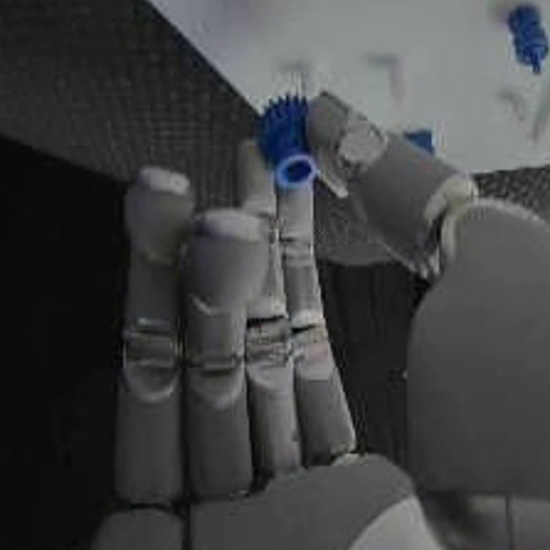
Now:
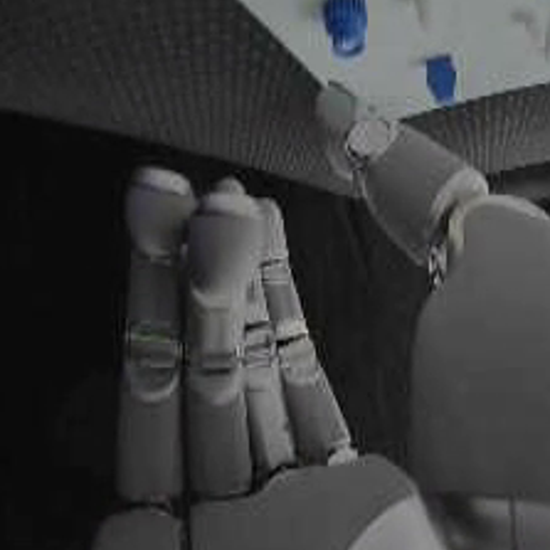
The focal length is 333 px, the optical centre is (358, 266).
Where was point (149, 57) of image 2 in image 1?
[115, 97]
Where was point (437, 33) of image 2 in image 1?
[415, 107]
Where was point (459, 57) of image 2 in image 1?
[440, 134]
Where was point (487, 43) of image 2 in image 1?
[471, 122]
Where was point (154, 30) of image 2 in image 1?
[119, 70]
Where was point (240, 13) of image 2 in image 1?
[208, 65]
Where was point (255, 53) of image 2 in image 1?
[225, 108]
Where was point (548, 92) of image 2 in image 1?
[535, 176]
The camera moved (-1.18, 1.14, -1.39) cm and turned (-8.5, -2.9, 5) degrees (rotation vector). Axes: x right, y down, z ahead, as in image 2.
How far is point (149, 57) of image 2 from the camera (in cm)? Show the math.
Match in image 1: (115, 97)
Lens distortion: too large to triangulate
Depth by eye ≈ 14.7 cm
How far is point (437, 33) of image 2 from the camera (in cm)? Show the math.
Match in image 1: (415, 107)
Lens distortion: too large to triangulate
Depth by eye ≈ 17.6 cm
